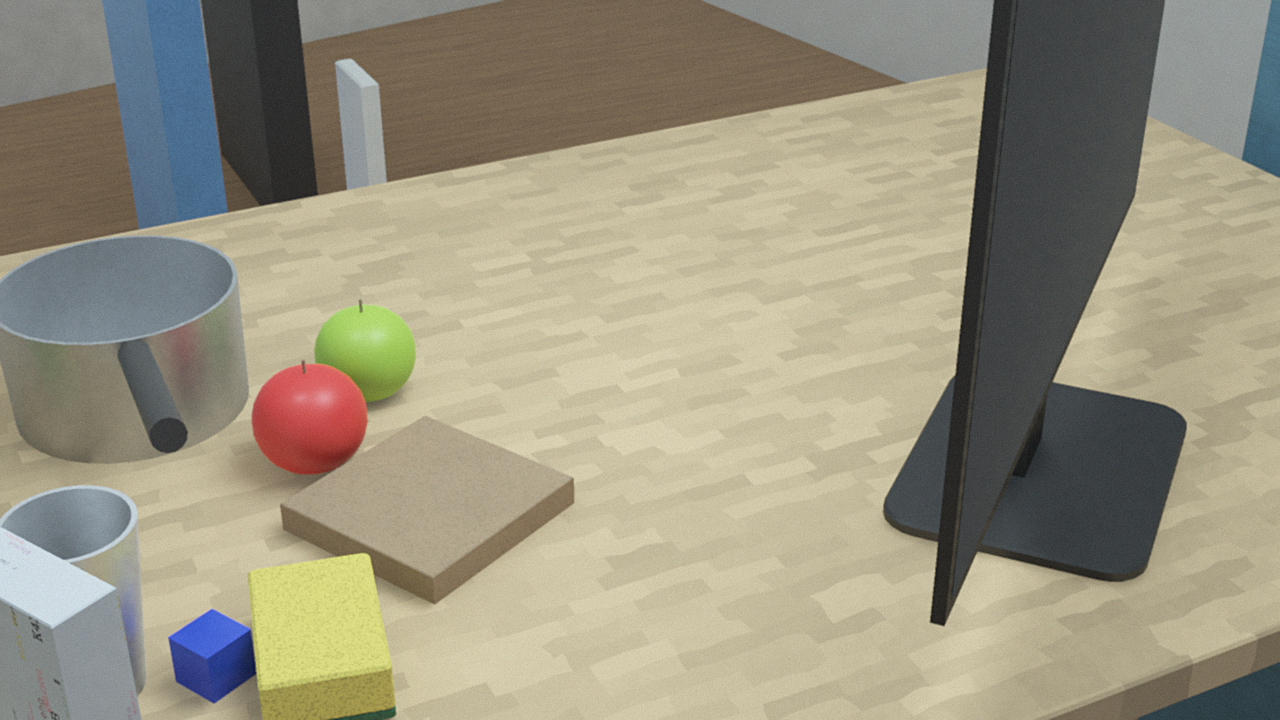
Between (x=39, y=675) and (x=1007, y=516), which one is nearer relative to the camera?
(x=39, y=675)

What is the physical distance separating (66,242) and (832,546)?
297.4 centimetres

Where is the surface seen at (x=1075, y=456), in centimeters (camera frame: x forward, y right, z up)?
(114.9, 29.7, -6.6)

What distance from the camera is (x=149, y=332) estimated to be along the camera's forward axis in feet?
4.250

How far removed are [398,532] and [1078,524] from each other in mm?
432

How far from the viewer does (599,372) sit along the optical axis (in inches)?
50.03

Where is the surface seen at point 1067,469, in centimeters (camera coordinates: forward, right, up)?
(113.5, 28.8, -7.4)

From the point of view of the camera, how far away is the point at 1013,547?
105.8 centimetres

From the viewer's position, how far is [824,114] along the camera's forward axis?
173.5cm

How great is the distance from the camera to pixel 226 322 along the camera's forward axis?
3.861ft

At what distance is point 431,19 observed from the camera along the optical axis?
5030mm

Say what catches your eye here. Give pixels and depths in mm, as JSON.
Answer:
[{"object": "monitor", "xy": [1032, 311], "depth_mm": 937}, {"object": "pot", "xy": [116, 303], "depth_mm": 1279}]

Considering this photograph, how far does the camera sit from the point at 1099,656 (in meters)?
0.980

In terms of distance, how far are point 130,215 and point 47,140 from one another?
55.6 cm

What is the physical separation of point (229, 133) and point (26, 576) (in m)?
3.351

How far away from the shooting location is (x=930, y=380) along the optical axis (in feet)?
4.131

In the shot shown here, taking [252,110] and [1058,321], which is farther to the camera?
[252,110]
